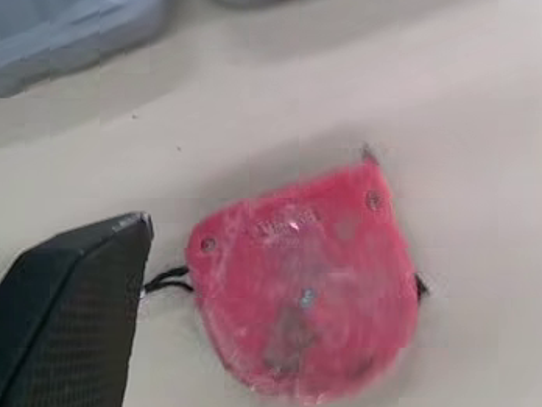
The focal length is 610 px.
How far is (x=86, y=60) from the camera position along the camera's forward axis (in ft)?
0.576

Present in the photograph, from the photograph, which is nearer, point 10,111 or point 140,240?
point 140,240

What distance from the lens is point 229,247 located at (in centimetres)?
16.1

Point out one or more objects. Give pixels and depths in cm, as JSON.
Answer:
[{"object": "red tape measure", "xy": [302, 287], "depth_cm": 15.6}]

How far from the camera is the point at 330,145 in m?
0.178

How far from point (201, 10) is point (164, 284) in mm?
82

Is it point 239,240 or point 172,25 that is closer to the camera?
point 239,240

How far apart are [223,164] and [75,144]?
0.043 m

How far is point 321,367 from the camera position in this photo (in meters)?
0.152

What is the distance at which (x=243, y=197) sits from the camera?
177 millimetres

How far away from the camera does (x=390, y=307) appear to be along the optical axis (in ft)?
0.505

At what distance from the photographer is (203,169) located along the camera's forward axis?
0.178 m

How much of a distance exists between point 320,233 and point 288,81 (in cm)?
4.9

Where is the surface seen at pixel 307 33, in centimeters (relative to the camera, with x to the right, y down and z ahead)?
(1.1, -5.1, 18.1)

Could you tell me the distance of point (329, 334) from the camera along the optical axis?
0.153 metres

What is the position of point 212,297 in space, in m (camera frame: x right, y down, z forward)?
(-0.015, 0.024, 0.159)

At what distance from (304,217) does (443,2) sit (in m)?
0.080

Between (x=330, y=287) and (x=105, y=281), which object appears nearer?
(x=105, y=281)
